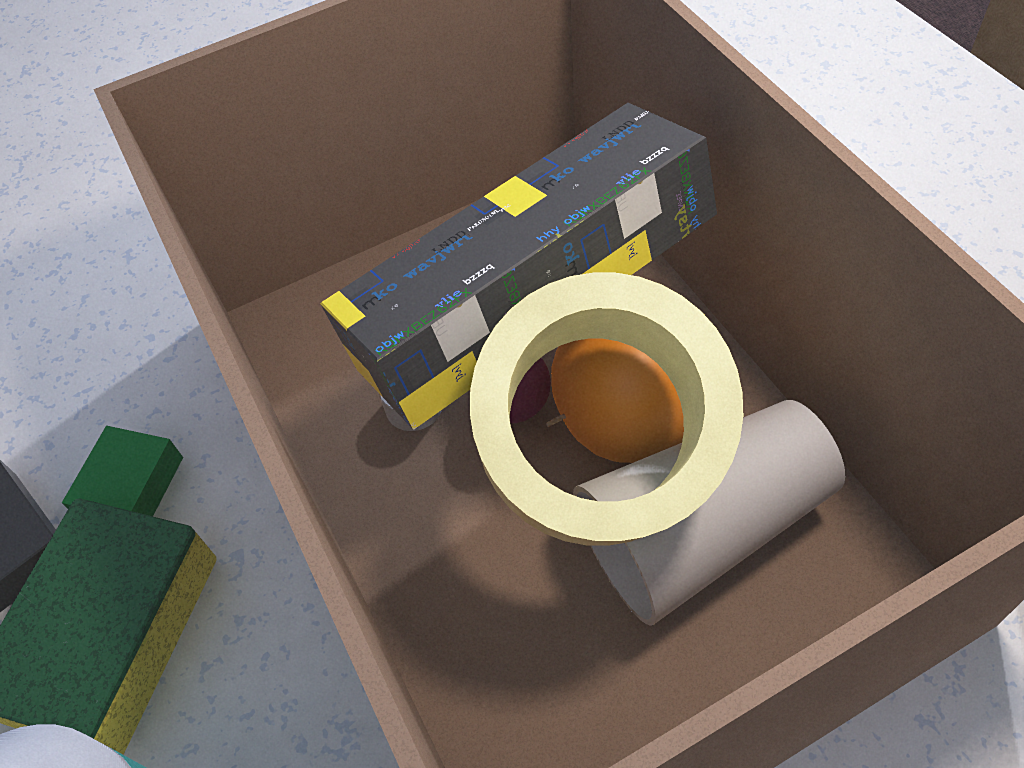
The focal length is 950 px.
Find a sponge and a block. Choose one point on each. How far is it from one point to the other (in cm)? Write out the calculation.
Sponge: at (99, 621), depth ≈ 43.8 cm
Block: at (126, 471), depth ≈ 50.2 cm
Difference in the image plane ≈ 6.5 cm
Depth difference = 50.2 − 43.8 = 6.4 cm
Distance = √(difference in the image plane² + depth difference²) = √(6.5² + 6.4²) = 9.1 cm
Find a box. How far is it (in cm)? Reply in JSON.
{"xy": [519, 250], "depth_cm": 38.9}
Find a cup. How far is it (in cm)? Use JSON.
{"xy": [732, 520], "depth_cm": 41.6}
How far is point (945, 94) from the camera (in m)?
0.64
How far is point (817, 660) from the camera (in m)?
0.27
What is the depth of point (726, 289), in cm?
52.2
